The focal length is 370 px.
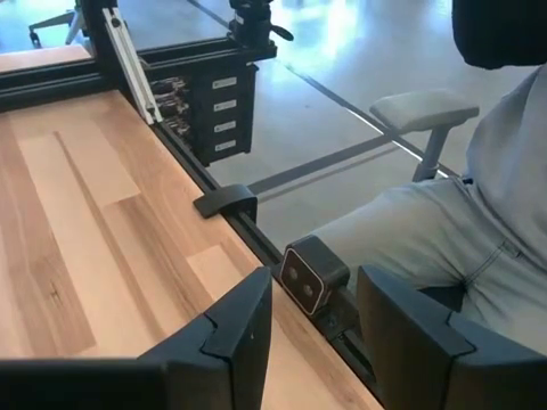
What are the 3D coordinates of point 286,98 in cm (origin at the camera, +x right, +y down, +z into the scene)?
(8.4, -66.9, 232.4)

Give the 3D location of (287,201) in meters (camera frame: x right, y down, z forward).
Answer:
(0.064, -0.017, 1.626)

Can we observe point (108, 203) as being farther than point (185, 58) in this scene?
No

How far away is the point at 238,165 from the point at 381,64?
5.619 ft

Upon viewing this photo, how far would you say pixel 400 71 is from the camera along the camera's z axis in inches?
109.32

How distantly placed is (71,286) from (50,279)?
19 mm

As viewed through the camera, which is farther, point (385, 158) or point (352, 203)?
point (385, 158)

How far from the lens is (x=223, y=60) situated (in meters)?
0.605

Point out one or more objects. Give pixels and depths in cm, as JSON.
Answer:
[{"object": "seated person", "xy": [535, 216], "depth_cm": 52.5}]

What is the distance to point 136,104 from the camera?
488 mm

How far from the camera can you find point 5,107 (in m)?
0.470

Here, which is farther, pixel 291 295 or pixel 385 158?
pixel 385 158

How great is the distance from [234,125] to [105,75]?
235 millimetres

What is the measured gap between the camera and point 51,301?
289 millimetres

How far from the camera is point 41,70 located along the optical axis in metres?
0.516

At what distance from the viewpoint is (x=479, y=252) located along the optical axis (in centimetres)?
63.1

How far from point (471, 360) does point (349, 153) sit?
6.305 ft

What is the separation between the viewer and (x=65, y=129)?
0.457 m
